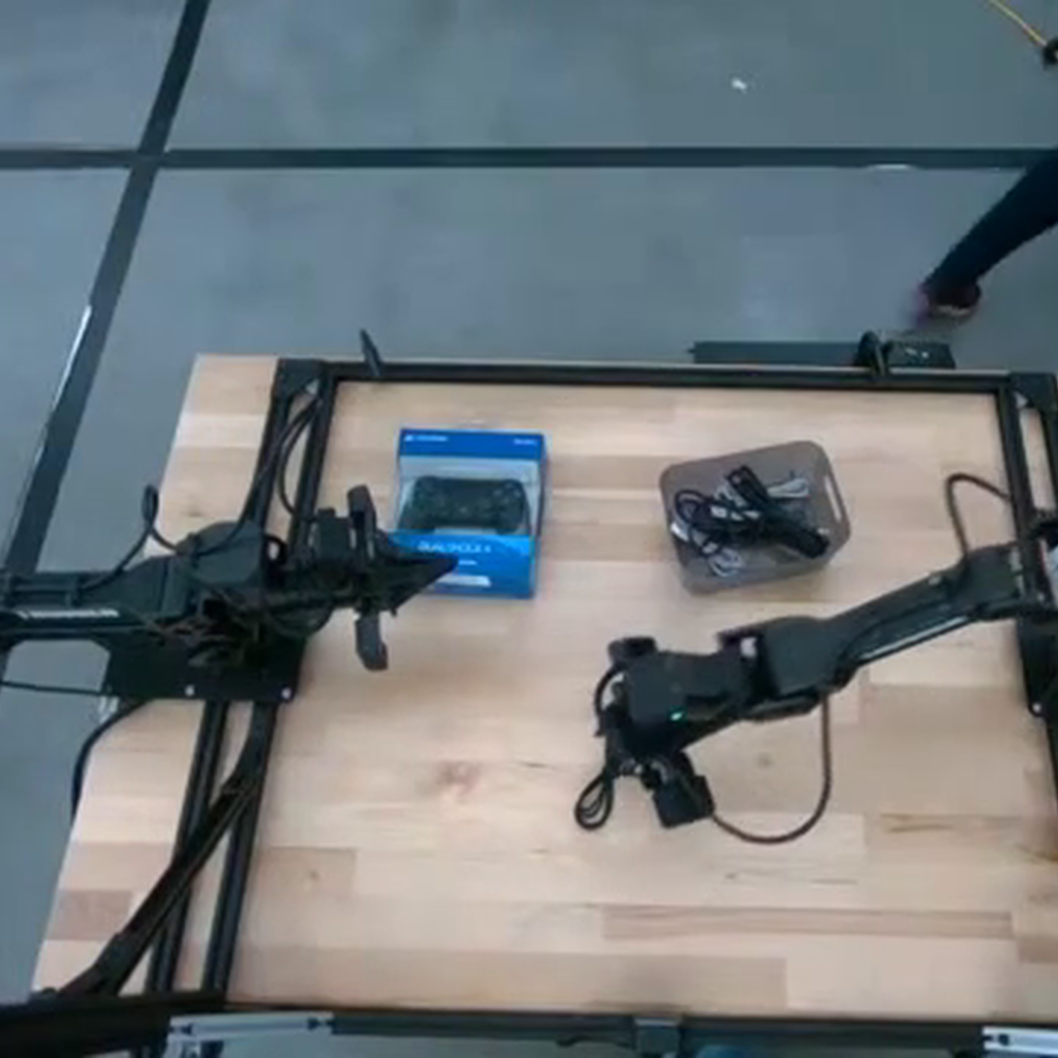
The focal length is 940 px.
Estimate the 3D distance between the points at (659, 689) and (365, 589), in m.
0.30
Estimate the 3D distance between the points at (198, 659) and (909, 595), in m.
0.69
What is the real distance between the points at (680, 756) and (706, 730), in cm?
5.8
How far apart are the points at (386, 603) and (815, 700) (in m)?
0.41
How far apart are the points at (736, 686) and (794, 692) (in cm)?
5.0
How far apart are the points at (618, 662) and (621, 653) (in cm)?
0.9
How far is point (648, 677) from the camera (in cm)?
78.6
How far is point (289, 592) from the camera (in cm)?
86.9
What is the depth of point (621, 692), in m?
0.92
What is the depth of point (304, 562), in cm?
87.7
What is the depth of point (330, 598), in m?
0.88
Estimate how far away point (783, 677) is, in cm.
77.8
